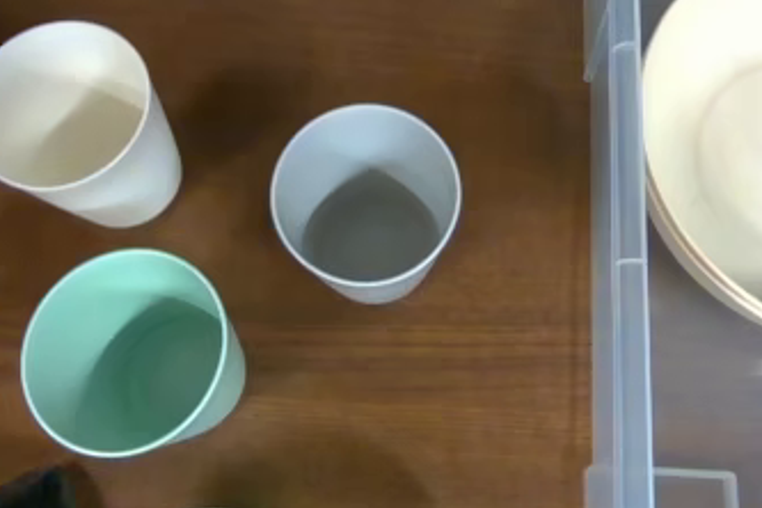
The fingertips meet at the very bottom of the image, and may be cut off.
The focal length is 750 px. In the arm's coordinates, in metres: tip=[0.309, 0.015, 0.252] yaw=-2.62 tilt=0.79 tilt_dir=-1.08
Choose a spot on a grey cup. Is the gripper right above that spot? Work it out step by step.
Grey cup: pixel (364, 200)
Where the gripper would land: (424, 495)
Gap right in the image ≈ -0.033 m
Gap up in the image ≈ 0.142 m
Image right, in the arm's axes = (cos(yaw), sin(yaw)) = (cos(-2.62), sin(-2.62)) = (-0.867, -0.498)
Image up, in the arm's axes = (-sin(yaw), cos(yaw)) = (0.498, -0.867)
Move = gap right * image right + gap up * image up = -0.033 * (-0.867, -0.498) + 0.142 * (0.498, -0.867) = (0.099, -0.107) m
Target = tip + move = (0.309, 0.015) + (0.099, -0.107) = (0.408, -0.092) m
Distance to move = sqrt(0.099^2 + (-0.107)^2) = 0.146 m
Lined up (within 0.02 m)? 0.146 >= 0.02, so no
